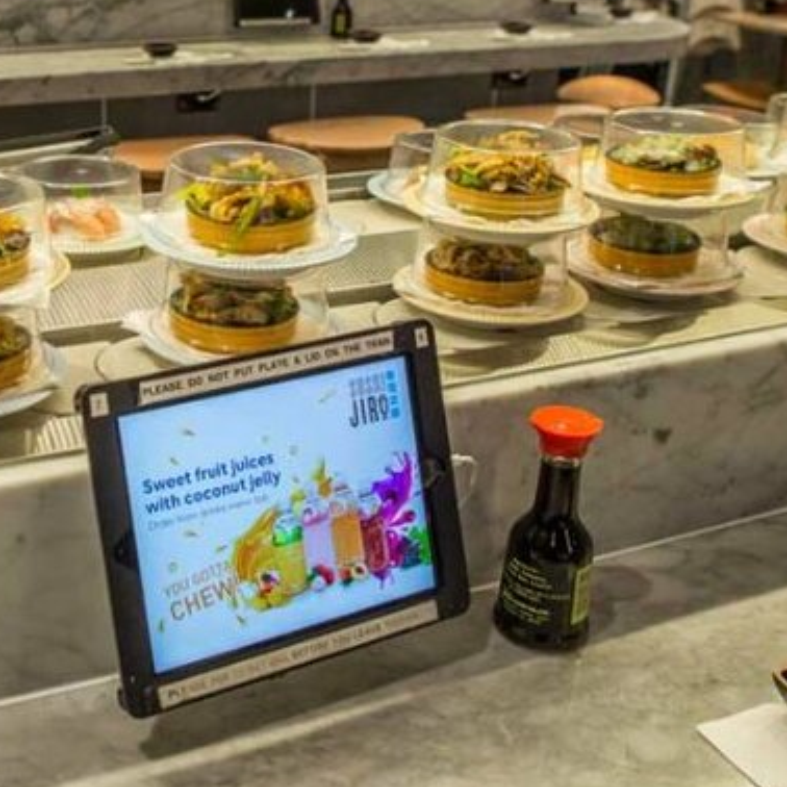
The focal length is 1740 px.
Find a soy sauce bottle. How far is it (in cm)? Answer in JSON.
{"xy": [550, 542], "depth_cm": 117.9}
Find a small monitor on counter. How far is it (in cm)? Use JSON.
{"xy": [273, 509], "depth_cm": 110.3}
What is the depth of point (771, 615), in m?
1.245
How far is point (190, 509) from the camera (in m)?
1.077
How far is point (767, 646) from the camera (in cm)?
120.4
